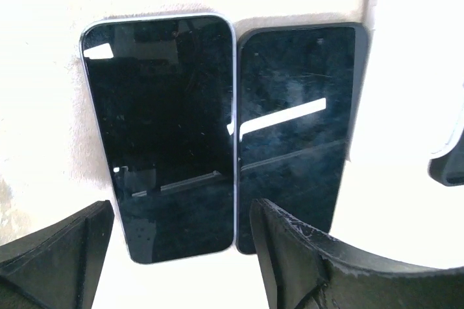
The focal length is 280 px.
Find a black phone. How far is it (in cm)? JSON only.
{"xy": [159, 59], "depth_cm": 12.8}
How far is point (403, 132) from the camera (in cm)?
17.8
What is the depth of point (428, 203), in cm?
21.6
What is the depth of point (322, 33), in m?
0.136
